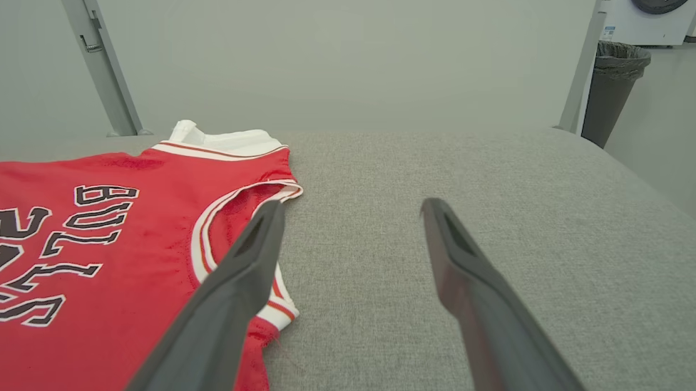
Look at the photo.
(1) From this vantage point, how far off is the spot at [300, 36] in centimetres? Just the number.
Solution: 65.0
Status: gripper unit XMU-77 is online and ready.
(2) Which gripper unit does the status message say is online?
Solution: XMU-77
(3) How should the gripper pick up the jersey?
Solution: Pinch a fold of the fabric gently and lift slowly so it doesn't snag or stretch.
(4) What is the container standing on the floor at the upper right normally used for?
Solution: It is normally used for collecting rubbish.
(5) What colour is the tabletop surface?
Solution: Grey
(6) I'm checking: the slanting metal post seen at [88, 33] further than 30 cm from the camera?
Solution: Yes
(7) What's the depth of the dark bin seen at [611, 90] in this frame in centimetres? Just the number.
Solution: 105.0
